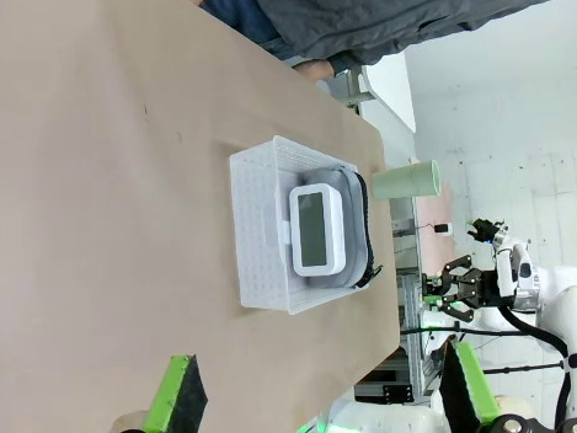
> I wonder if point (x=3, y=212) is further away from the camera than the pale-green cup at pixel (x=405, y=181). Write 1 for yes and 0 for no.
0
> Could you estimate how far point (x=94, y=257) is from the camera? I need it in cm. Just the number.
36.5
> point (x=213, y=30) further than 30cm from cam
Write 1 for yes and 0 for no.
1
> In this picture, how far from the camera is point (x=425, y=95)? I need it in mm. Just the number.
3447
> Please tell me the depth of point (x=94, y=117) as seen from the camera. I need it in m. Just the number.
0.378
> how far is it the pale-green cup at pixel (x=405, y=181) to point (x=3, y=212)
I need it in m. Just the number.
0.888
